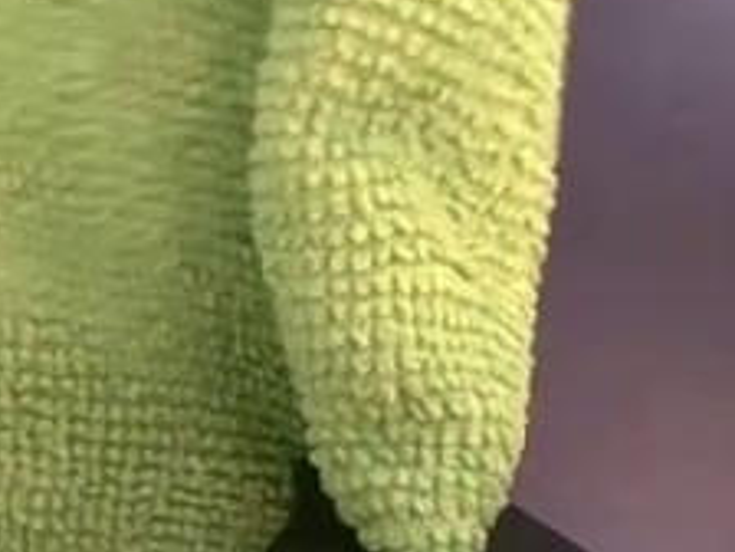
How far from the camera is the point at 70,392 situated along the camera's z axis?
0.094 meters

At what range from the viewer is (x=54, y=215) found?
0.096m

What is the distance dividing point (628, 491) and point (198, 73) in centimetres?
7.1

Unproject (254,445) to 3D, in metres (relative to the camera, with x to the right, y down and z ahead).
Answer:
(-0.011, 0.016, 0.102)

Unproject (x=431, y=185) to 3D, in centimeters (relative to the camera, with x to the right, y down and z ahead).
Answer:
(0.5, -0.8, 9.2)

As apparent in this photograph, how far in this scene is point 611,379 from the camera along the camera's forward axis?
0.419ft

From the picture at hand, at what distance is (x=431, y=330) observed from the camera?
0.288ft

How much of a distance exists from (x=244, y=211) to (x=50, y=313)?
0.83 inches

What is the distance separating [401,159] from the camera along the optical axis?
0.091 meters

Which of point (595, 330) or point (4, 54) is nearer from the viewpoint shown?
point (4, 54)

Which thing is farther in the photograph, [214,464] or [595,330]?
[595,330]

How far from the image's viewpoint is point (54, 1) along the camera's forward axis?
9.8cm

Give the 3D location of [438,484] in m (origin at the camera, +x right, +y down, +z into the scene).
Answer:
(0.005, 0.017, 0.085)

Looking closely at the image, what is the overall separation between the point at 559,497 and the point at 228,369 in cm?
4.6

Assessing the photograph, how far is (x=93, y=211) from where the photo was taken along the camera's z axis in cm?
9.7

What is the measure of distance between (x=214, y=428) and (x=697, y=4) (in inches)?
3.06

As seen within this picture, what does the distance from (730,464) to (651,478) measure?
0.044ft

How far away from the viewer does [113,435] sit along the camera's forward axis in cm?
9.5

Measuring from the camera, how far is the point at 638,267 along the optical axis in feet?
0.423

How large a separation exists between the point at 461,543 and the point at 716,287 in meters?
0.067
